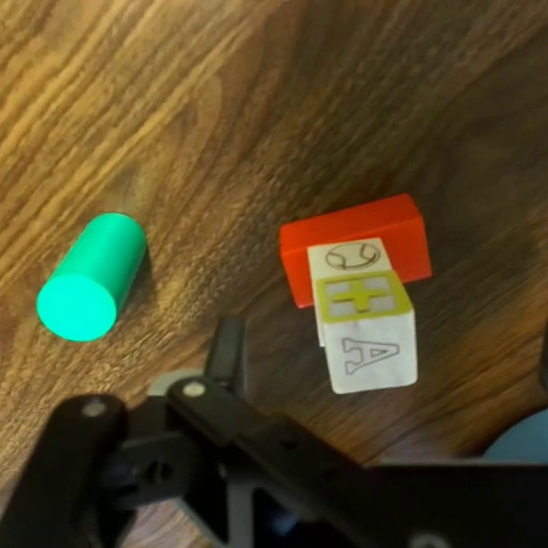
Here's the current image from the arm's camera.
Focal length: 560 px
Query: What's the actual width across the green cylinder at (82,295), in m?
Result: roughly 0.028 meters
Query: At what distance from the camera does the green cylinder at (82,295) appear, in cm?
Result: roughly 20.1 centimeters
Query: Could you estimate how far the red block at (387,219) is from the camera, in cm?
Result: roughly 23.1 centimeters
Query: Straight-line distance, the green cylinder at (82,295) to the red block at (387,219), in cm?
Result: roughly 12.3 centimeters
